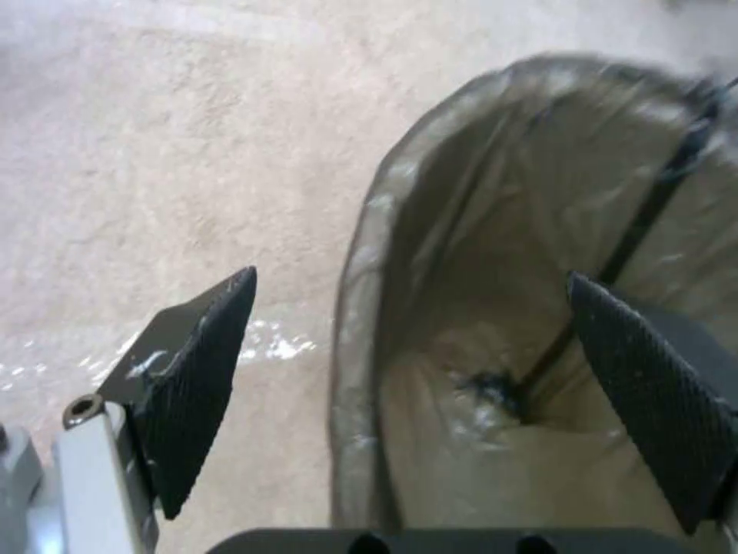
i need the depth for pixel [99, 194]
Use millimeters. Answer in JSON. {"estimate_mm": 336}
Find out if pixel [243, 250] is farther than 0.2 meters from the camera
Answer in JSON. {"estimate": true}
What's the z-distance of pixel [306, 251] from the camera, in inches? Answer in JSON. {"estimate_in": 14.1}
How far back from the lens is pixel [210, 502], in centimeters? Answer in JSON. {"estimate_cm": 26.7}
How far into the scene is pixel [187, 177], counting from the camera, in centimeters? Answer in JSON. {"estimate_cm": 36.2}
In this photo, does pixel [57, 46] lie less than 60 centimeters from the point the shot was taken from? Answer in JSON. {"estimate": true}
